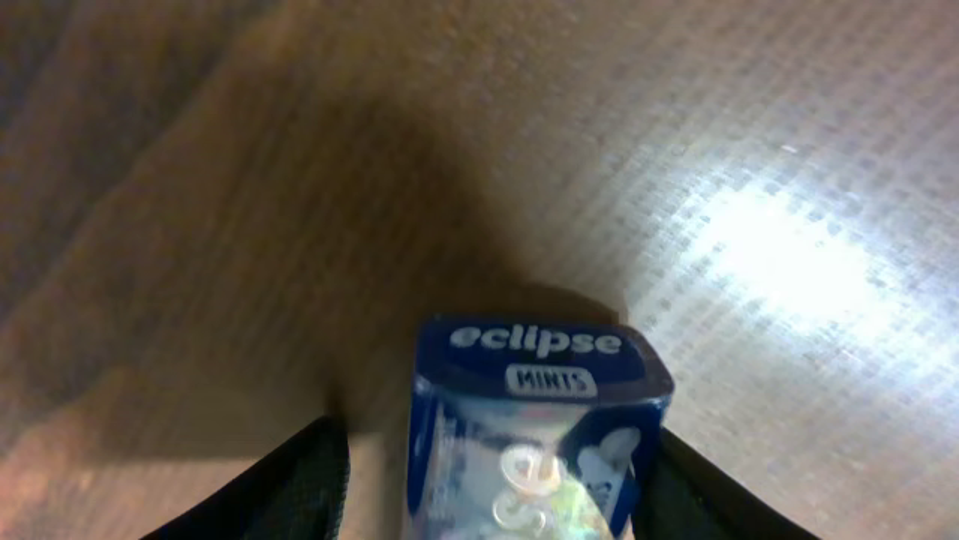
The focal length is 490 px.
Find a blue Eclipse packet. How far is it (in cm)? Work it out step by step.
Pixel: (541, 396)
Edge pixels: (409, 426), (656, 439)
Size in the image = √((656 - 409)² + (439 - 426)²) = 247 px
True size ≈ 3.8 cm
Depth = focal length · true size / size in the image = 490 · 3.8 / 247 = 7.5 cm
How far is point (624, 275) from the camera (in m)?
0.087
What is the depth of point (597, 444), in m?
0.074
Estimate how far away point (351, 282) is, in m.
0.085
